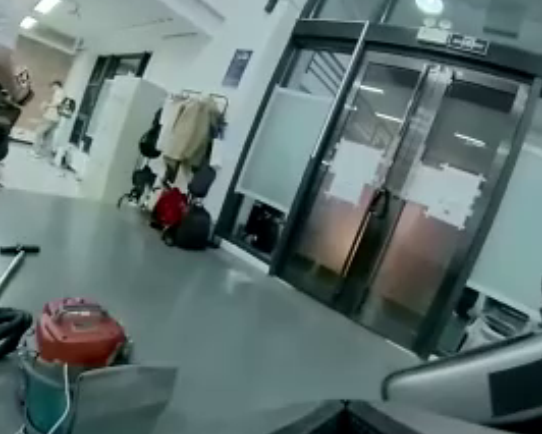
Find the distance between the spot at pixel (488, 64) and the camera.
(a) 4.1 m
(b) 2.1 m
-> b
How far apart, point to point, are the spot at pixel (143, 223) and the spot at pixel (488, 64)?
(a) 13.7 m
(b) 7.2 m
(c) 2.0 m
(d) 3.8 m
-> d
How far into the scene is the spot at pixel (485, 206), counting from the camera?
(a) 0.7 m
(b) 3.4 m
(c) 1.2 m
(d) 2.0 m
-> d
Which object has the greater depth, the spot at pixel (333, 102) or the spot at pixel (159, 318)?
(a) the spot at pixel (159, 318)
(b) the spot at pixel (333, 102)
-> b
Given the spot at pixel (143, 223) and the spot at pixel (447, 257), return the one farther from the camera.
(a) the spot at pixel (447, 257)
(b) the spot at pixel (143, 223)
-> b
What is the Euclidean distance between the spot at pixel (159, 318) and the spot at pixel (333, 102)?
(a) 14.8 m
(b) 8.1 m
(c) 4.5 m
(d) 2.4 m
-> d
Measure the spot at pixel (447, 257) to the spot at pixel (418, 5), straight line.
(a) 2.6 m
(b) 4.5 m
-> a
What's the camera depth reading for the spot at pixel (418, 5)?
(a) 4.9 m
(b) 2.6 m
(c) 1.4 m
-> b
